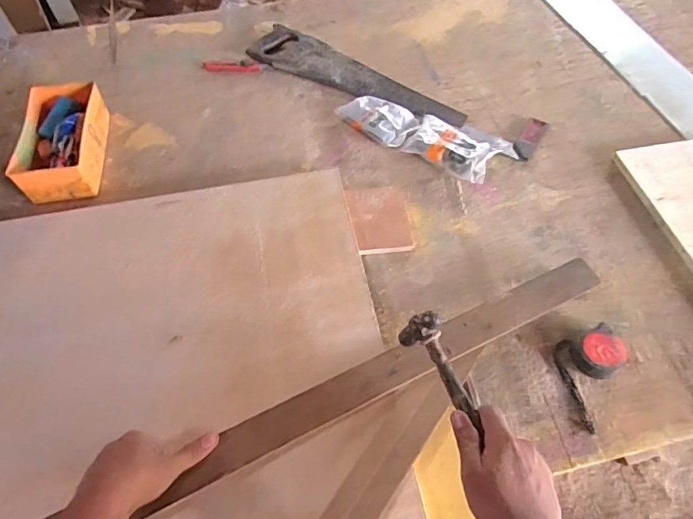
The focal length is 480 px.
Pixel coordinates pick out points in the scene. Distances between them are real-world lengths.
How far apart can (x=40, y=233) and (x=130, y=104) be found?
1.331 ft

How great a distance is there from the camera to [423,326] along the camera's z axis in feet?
1.835

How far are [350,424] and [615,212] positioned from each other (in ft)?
2.020

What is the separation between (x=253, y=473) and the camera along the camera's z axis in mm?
590

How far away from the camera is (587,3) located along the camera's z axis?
4.163ft

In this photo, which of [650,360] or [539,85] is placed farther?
[539,85]

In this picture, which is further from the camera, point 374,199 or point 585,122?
point 585,122

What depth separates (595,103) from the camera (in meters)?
1.039

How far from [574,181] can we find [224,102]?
73.6 centimetres

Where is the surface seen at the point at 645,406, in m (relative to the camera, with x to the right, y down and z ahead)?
(0.411, 0.202, 0.662)

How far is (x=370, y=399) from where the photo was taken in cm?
63.2

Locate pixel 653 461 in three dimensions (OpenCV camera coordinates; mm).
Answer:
(907, 597, 1421)

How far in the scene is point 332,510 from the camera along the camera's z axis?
562 mm

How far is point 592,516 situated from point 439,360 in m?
1.107

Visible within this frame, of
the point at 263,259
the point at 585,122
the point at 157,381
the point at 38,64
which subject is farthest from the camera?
the point at 38,64

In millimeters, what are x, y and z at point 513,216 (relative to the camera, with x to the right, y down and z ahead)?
(299, -78, 864)

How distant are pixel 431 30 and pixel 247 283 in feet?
2.770

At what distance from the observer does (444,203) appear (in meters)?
0.880

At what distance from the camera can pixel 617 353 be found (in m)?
0.675

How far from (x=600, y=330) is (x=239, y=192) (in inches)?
24.90

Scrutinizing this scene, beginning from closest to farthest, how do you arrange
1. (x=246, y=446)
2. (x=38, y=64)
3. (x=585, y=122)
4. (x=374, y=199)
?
(x=246, y=446) < (x=374, y=199) < (x=585, y=122) < (x=38, y=64)

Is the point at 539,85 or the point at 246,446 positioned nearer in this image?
the point at 246,446

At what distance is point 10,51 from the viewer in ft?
3.819
